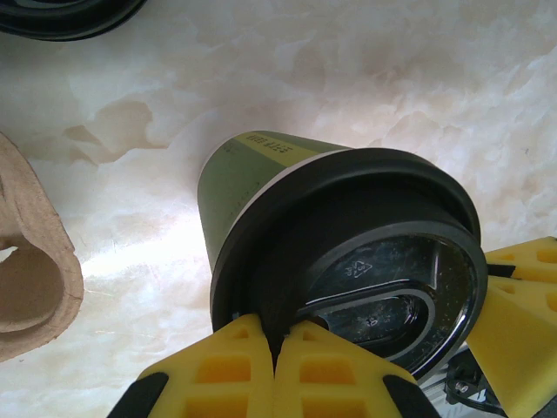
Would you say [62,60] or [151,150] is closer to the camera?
[62,60]

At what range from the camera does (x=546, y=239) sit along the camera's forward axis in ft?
0.41

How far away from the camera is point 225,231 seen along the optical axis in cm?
10.4

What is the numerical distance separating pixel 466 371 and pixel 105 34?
445 millimetres

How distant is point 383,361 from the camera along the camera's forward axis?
0.07 metres

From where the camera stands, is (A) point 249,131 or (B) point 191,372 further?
(A) point 249,131

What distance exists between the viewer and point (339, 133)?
0.21 meters

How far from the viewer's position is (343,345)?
0.248ft

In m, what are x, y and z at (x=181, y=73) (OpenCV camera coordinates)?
(-0.044, -0.067, 0.166)

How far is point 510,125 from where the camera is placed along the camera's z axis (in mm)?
261

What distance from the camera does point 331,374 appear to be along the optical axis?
7.3 centimetres

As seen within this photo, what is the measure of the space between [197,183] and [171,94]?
0.05 m

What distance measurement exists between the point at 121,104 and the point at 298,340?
0.458ft

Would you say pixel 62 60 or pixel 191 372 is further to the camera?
pixel 62 60

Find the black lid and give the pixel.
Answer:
[365, 261]

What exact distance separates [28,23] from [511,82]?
28.7cm

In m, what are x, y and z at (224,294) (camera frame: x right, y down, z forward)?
(-0.013, 0.022, 0.092)

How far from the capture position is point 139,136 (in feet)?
0.56
